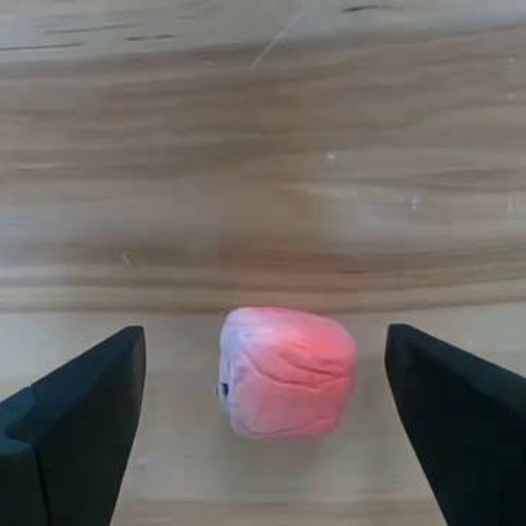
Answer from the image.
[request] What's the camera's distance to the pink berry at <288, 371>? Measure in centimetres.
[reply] 9.8
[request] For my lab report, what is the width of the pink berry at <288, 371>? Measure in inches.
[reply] 1.1
